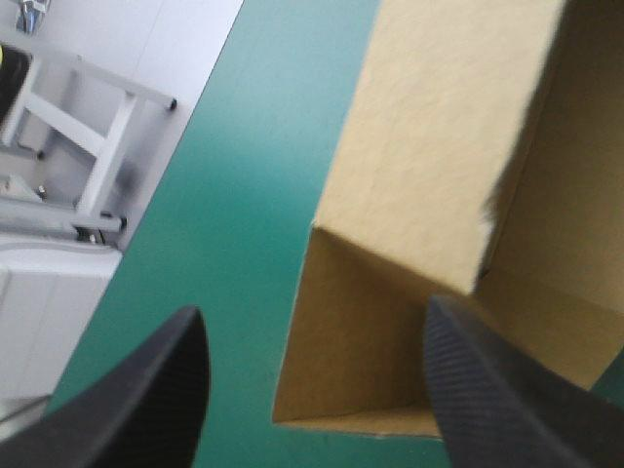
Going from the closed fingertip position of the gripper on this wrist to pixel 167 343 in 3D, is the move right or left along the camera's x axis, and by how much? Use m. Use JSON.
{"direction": "left", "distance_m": 0.029}

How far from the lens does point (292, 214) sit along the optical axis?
1.557 ft

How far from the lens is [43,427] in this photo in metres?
0.070

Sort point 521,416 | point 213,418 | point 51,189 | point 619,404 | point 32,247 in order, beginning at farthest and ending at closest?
point 51,189 → point 32,247 → point 213,418 → point 619,404 → point 521,416

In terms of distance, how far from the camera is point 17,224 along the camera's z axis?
4.997 feet

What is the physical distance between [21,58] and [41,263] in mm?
1237

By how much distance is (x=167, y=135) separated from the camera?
5.376 feet

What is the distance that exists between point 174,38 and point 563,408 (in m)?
1.832

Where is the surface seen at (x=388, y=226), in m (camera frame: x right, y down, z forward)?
(0.041, 0.009, 0.246)

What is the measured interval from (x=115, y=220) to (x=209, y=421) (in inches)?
51.32

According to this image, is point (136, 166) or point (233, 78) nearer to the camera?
point (233, 78)

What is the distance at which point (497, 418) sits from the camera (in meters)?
0.077

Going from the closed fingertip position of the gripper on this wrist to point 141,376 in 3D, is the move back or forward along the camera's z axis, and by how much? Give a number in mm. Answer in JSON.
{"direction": "back", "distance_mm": 36}

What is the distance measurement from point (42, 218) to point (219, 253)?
1.165m

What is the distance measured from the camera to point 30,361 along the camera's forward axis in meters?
1.282

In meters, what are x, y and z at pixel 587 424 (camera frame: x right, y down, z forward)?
(0.038, 0.029, 0.066)

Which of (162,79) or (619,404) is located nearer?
(619,404)

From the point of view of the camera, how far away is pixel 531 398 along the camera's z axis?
0.242 ft

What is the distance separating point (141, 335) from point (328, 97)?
0.351 meters

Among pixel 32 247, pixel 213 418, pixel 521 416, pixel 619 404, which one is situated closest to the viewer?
pixel 521 416

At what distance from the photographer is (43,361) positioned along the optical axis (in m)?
1.308

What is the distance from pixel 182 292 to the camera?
54.7 centimetres

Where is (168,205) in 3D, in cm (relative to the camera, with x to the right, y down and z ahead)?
(-17.3, -0.6, 59.6)

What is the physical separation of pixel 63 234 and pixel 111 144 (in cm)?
34.1

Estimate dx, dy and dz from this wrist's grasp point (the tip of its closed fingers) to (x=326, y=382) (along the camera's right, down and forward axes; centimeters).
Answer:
(0.9, 6.7, 15.7)

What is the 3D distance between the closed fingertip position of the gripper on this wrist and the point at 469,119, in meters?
0.157
